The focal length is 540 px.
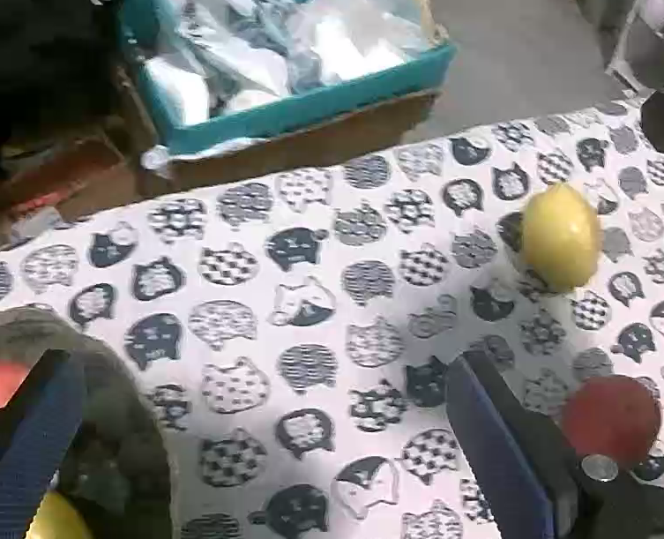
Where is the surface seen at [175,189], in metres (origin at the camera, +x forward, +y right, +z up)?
(0.539, -0.162, 0.082)

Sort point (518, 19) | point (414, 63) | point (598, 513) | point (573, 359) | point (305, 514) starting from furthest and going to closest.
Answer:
point (518, 19) → point (414, 63) → point (573, 359) → point (305, 514) → point (598, 513)

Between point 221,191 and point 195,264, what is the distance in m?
0.064

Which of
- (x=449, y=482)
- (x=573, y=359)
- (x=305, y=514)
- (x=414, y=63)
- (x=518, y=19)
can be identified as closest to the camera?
(x=305, y=514)

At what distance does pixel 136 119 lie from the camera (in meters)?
0.588

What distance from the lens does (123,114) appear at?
69.4cm

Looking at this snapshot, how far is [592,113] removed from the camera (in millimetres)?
506

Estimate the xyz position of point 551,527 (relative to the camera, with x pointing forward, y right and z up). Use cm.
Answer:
(7.3, 3.5, -4.0)

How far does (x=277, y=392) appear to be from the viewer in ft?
1.089

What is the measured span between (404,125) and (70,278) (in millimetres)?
448

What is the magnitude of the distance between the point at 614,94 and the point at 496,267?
105.5 centimetres

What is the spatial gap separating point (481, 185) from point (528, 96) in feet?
2.671

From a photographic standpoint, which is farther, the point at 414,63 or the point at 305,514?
the point at 414,63

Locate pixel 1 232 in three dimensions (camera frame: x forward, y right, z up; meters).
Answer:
(0.668, -0.469, 0.044)

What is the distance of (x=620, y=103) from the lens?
1.706 ft

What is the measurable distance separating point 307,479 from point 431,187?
0.252 m

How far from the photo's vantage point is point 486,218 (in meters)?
0.442

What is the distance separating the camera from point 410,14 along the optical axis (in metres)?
0.543

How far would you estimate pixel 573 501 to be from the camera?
0.075 m

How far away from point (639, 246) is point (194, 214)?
1.308ft

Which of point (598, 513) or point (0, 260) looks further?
point (0, 260)

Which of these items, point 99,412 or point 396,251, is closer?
point 99,412

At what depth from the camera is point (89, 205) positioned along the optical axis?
0.669 meters
